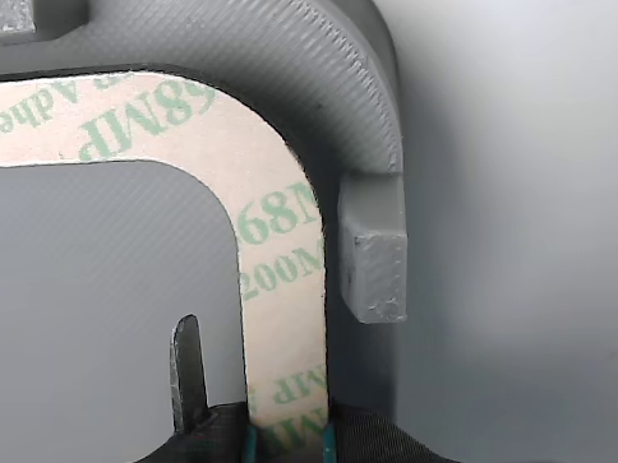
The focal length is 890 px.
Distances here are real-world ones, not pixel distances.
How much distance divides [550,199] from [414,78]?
0.039 metres

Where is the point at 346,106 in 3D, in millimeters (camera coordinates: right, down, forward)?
(5, -17, 118)

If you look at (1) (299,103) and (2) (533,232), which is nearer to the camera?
(1) (299,103)

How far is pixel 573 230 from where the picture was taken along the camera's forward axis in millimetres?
180

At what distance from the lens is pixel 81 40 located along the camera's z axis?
116mm

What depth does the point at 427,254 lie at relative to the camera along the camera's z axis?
185 millimetres

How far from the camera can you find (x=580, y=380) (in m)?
0.196

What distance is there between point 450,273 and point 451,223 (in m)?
0.012

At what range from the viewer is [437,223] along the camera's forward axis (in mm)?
182

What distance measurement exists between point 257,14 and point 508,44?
0.070 meters

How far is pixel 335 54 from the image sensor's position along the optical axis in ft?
0.377

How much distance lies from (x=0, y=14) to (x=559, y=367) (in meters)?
0.149

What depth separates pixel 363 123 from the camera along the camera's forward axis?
11.9 centimetres

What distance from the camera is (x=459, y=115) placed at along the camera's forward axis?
17.2cm

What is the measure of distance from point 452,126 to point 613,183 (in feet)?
0.120

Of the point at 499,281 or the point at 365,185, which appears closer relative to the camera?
the point at 365,185

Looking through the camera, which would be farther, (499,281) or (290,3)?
(499,281)

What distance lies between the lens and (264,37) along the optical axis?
0.376 ft

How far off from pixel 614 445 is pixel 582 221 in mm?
63

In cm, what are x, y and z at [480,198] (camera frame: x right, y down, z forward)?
(3.5, -0.7, 17.9)

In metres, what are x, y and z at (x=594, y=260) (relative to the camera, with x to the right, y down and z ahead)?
(0.062, 0.006, 0.183)
